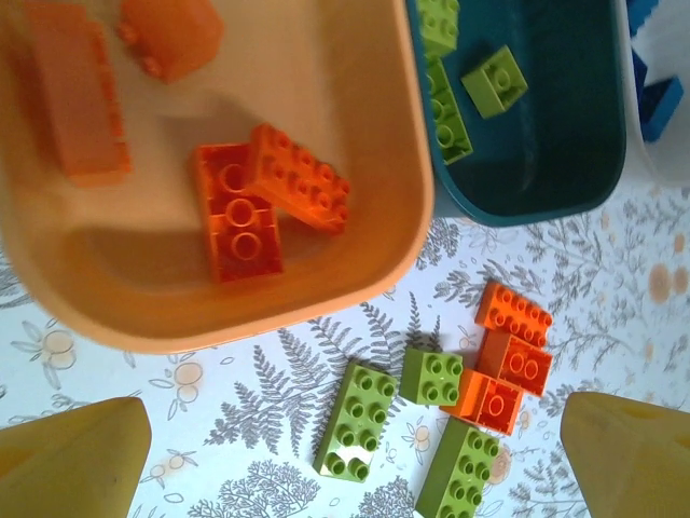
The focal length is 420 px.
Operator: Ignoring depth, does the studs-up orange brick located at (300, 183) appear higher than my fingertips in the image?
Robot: yep
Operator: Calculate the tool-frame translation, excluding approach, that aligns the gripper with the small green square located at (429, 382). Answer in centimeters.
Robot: 4.7 right, 10.6 down
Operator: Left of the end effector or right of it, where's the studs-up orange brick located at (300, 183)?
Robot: left
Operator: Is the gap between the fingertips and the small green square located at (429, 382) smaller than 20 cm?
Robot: yep
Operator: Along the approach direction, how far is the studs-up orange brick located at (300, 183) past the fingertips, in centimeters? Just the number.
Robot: 12.7
